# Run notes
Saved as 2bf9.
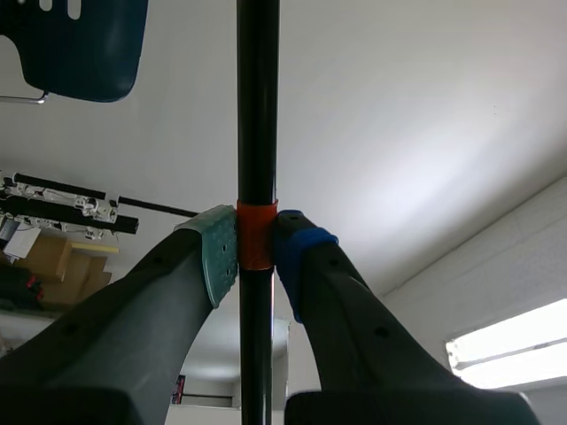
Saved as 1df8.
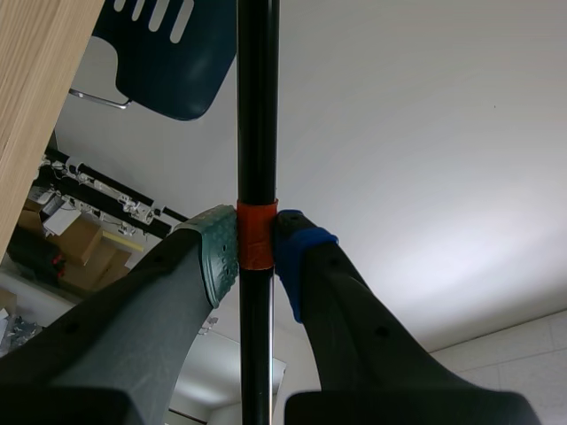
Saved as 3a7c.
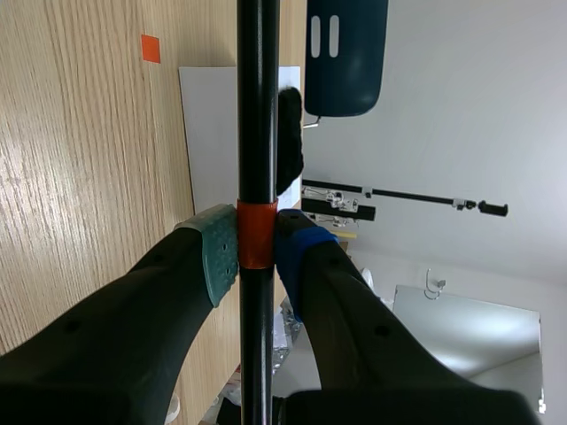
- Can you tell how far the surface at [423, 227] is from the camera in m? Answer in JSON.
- {"value_m": 2.12}
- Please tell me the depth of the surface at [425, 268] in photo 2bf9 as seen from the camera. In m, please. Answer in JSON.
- {"value_m": 2.24}
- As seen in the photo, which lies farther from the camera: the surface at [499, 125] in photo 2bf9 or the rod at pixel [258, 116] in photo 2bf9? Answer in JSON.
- {"value": "surface at [499, 125] in photo 2bf9"}
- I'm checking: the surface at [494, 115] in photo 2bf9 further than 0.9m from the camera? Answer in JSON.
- {"value": true}
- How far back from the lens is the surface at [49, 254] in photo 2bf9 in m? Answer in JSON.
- {"value_m": 1.96}
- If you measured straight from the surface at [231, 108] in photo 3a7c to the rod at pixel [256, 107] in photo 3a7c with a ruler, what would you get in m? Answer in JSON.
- {"value_m": 0.20}
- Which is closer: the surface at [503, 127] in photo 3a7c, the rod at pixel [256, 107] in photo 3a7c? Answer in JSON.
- {"value": "rod at pixel [256, 107] in photo 3a7c"}
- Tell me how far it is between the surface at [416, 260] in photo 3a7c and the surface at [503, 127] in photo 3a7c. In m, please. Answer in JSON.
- {"value_m": 1.41}
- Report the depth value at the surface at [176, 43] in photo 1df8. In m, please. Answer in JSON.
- {"value_m": 0.85}
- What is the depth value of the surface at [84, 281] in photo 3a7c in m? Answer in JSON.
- {"value_m": 0.24}
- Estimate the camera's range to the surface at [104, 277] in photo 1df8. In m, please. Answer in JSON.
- {"value_m": 2.23}
